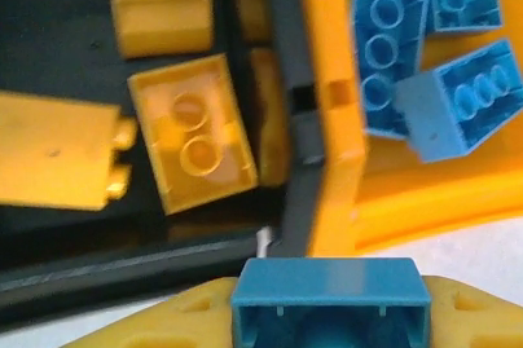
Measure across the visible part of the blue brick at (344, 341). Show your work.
True size ≈ 2.7 cm
Endpoints: (234, 341), (429, 341)
Size in pixels = 429 - 234 = 195 px
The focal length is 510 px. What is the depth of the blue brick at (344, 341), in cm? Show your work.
Depth = focal length * true size / size in pixels = 510 * 2.7 / 195 = 7.1 cm
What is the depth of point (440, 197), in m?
0.18
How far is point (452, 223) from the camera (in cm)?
19.0
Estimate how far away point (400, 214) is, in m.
0.18
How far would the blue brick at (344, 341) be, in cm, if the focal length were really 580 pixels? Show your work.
Depth = focal length * true size / size in pixels = 580 * 2.7 / 195 = 8.0 cm
